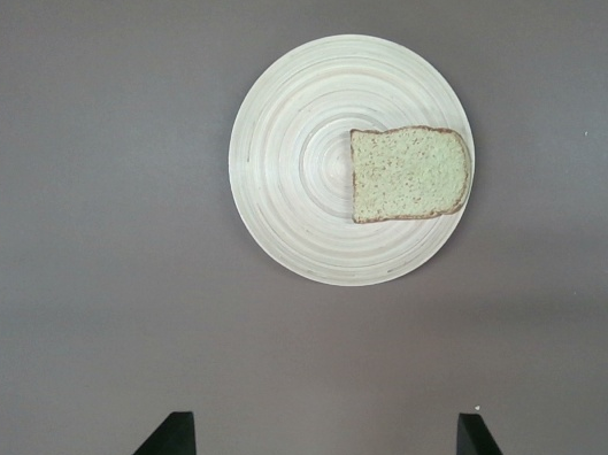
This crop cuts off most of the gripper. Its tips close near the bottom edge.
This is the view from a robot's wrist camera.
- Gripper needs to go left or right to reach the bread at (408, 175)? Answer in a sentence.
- For the bread at (408, 175), it's right.
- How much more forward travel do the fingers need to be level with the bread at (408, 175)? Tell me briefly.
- Around 393 millimeters to go.
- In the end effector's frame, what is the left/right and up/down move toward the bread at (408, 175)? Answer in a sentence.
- The gripper should go 76 millimeters to the right and 146 millimeters up.
